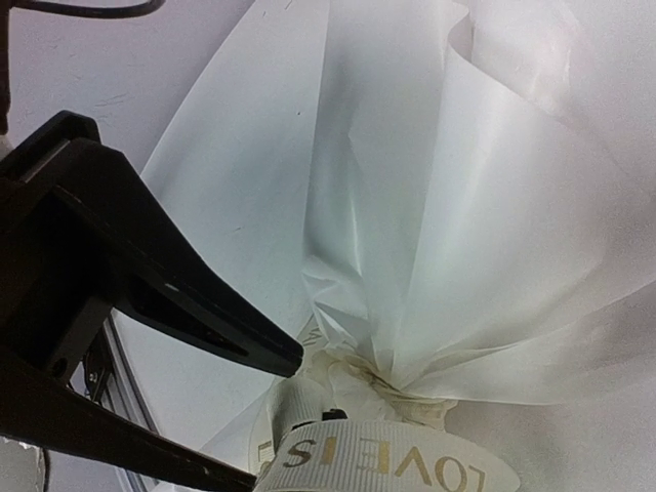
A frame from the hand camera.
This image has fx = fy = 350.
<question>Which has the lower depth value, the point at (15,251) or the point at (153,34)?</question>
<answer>the point at (15,251)</answer>
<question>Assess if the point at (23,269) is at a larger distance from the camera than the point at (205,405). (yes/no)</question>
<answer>no</answer>
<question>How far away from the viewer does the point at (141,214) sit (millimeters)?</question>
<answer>~80 millimetres</answer>
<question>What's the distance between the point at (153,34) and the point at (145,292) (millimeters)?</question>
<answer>~571 millimetres</answer>
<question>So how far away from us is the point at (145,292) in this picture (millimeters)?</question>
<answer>~102 millimetres</answer>
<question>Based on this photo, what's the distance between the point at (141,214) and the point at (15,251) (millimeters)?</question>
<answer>~35 millimetres</answer>
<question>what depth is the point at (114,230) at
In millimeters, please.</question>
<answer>~74 millimetres</answer>
